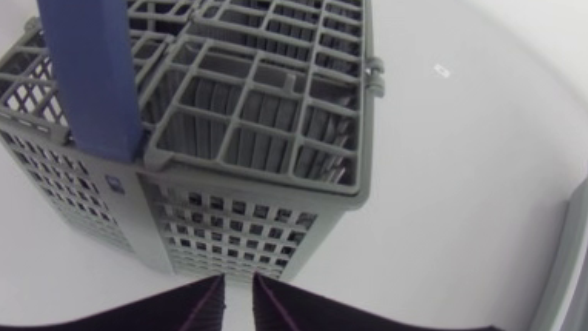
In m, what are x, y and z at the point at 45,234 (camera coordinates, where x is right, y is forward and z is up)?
(-0.157, 0.179, -0.043)

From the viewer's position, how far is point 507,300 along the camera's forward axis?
0.217m

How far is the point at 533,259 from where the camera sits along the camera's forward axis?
9.58 inches

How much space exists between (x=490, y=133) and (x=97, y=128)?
1.139 ft

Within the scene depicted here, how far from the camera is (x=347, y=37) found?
134 millimetres

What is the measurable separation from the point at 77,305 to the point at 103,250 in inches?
1.51

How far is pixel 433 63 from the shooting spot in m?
0.364

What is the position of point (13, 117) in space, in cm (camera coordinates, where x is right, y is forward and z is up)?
(-10.1, 9.7, 2.0)

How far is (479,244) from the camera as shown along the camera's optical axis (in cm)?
24.0

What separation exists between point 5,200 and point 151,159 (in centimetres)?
18.2

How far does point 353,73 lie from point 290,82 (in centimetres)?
2.6

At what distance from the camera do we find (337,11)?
0.151 meters

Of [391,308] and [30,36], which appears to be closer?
[30,36]

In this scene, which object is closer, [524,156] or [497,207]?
[497,207]

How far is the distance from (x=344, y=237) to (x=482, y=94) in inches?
10.33

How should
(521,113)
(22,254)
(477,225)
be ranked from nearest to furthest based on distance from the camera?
(22,254), (477,225), (521,113)

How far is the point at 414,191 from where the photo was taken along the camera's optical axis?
25.4 centimetres

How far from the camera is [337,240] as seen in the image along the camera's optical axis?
21.9 centimetres

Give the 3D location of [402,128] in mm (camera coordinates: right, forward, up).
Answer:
(94, 291, 32)

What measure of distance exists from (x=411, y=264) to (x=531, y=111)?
304 millimetres

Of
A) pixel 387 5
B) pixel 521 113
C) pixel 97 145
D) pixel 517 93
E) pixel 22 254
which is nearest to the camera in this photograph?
pixel 97 145

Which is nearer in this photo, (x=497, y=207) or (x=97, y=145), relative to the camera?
(x=97, y=145)

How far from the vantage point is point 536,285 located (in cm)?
22.9
